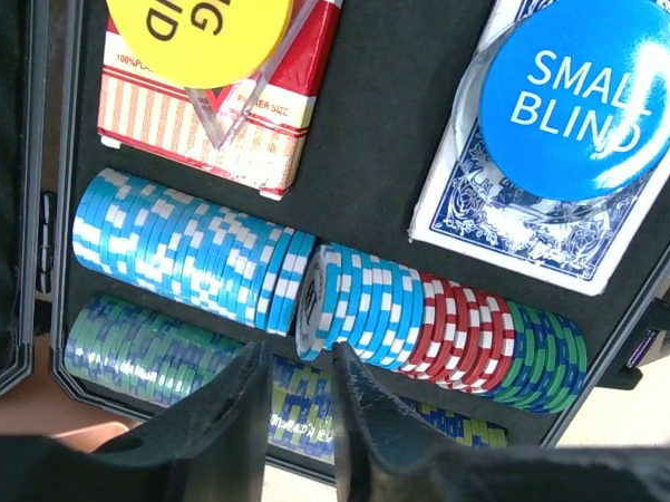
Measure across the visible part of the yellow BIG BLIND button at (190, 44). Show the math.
Physical size ≈ 4.1 cm
Opposite edges: (127, 44), (277, 44)
Size in the image = 277 - 127 = 150 px
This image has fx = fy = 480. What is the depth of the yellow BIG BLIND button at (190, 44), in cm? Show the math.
Depth = focal length · physical size / size in the image = 480 · 4.1 / 150 = 13.1 cm
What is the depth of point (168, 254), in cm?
15.8
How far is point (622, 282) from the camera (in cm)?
15.6
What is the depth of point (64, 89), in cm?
15.7
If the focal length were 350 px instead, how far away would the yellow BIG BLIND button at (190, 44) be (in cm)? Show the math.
Depth = focal length · physical size / size in the image = 350 · 4.1 / 150 = 9.6 cm
